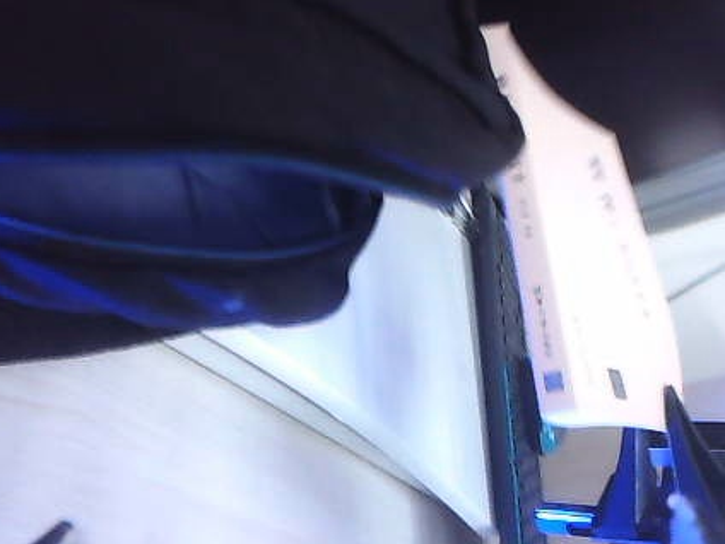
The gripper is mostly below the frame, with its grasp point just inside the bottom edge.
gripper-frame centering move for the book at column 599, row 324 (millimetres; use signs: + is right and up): [82, -161]
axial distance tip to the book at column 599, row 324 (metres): 0.259
